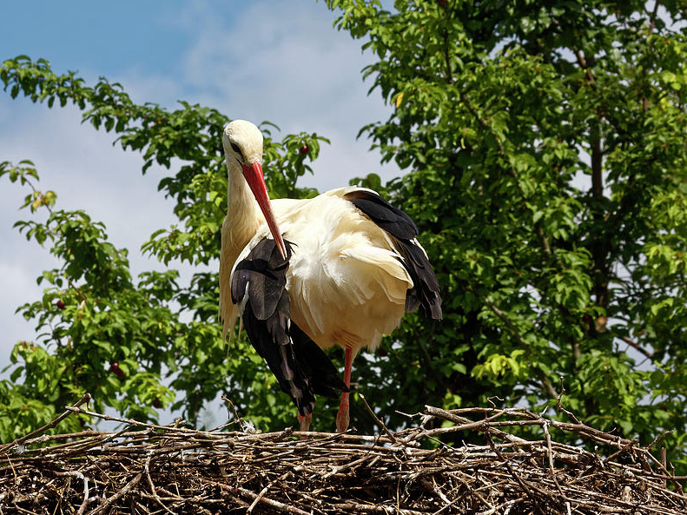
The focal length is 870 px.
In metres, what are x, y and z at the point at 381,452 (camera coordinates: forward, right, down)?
(2.55, 0.11, 0.57)

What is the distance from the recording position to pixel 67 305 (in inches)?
225

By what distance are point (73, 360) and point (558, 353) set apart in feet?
10.7

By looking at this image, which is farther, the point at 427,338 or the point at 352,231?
the point at 427,338

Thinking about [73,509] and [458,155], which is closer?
[73,509]

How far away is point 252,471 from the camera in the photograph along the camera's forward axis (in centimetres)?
255

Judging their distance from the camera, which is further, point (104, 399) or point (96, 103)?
point (96, 103)

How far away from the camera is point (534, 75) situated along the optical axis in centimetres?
631

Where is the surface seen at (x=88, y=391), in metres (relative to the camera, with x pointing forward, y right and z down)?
(5.47, -1.61, 0.84)

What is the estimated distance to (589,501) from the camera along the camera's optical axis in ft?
8.13

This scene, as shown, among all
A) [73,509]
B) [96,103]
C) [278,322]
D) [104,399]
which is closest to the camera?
[73,509]

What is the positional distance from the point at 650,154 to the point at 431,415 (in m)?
4.41

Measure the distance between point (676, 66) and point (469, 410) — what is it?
5.00 metres

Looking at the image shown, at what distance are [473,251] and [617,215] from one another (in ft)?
5.20

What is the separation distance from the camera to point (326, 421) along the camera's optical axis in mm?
6142

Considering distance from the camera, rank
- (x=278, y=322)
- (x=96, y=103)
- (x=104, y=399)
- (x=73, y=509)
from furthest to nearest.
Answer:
1. (x=96, y=103)
2. (x=104, y=399)
3. (x=278, y=322)
4. (x=73, y=509)

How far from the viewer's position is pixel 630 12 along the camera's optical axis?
7575 mm

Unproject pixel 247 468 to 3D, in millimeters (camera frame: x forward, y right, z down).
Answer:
(2570, -282, 624)

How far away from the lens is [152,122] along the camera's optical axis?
694 cm

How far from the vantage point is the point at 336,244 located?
11.5 ft

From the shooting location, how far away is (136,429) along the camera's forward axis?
9.69 feet

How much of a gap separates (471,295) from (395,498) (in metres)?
3.45

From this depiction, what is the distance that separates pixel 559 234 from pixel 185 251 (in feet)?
8.56
